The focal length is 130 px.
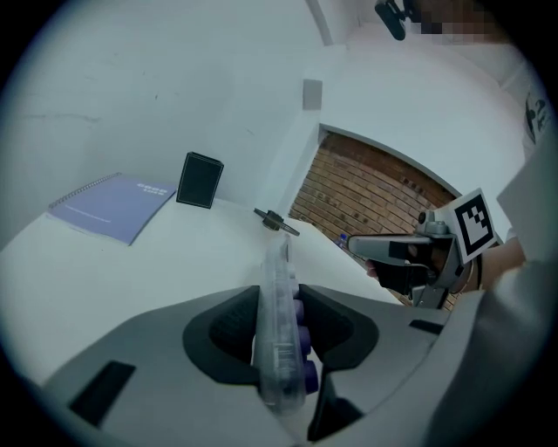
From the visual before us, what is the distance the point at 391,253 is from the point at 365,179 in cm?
108.3

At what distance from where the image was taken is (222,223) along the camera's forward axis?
12.09 inches

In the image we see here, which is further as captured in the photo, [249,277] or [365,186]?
[365,186]

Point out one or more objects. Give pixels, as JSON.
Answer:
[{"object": "calculator", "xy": [277, 333]}]

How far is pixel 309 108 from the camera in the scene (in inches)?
33.87

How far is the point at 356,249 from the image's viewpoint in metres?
0.167

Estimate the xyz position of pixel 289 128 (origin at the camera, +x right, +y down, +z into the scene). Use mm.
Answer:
(80, -746, 915)

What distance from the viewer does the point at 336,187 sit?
1.073 meters

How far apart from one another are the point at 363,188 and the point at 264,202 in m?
0.852

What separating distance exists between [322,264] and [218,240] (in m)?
0.271

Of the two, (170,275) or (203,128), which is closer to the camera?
(170,275)

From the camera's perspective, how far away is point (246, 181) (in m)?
0.858

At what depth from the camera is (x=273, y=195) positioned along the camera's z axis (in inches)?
42.73

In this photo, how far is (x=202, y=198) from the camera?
0.307 metres

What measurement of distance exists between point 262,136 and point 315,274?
2.779ft

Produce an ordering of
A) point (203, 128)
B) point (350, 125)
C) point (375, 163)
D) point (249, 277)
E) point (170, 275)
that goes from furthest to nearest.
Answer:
point (375, 163) → point (350, 125) → point (203, 128) → point (249, 277) → point (170, 275)

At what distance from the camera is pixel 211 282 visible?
0.158 m

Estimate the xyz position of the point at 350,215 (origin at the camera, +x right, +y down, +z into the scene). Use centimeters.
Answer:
(60.6, -6.4, 104.2)
